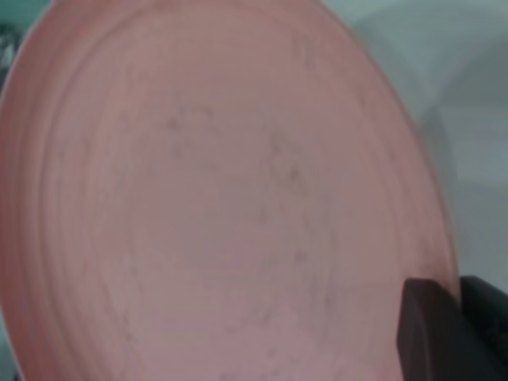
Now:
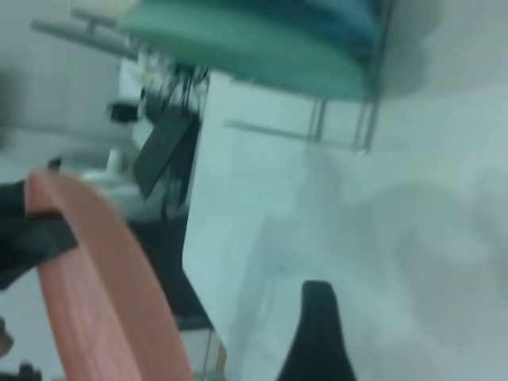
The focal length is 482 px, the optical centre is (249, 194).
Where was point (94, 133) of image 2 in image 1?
out of view
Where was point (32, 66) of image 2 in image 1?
out of view
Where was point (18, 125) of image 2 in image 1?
out of view
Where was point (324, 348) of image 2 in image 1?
on the gripper
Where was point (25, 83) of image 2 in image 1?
out of view
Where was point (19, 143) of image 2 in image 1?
out of view
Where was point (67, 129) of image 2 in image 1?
out of view
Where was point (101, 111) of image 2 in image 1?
out of view
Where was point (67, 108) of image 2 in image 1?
out of view
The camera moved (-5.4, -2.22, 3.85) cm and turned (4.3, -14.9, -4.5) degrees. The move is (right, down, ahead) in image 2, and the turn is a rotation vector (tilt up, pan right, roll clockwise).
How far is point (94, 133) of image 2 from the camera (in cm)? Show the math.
In image 1: out of view, so can't triangulate
Depth by eye ≈ 261.0 cm
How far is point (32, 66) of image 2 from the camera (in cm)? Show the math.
In image 1: out of view, so can't triangulate
Depth by eye ≈ 242.1 cm
